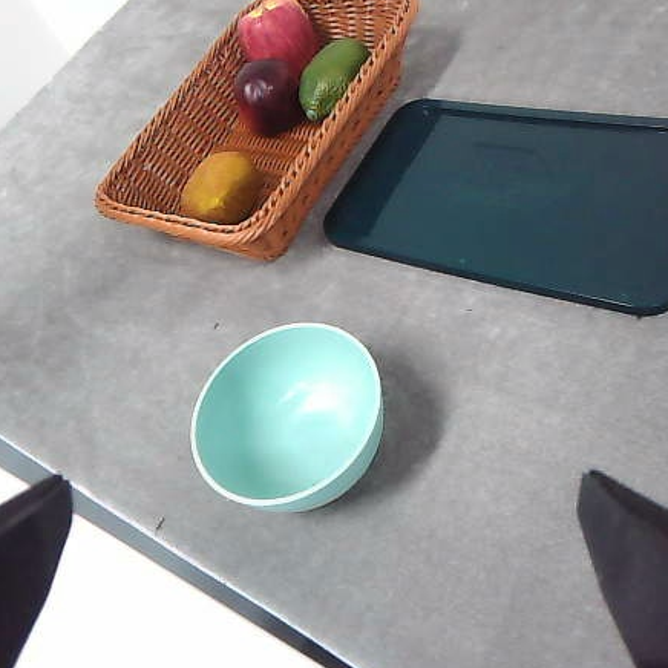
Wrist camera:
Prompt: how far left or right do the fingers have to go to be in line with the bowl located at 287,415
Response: left by 2.5 centimetres

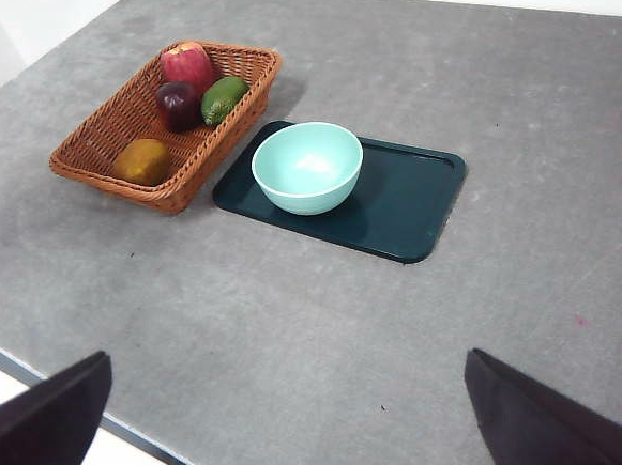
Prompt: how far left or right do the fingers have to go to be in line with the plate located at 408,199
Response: right by 13.3 centimetres

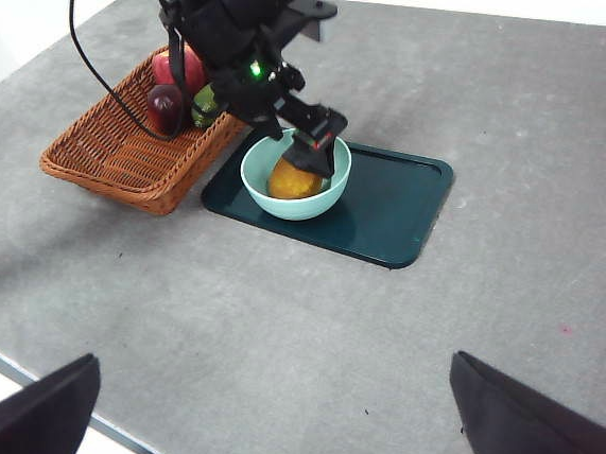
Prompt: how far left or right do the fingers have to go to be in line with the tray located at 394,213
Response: right by 13.1 centimetres

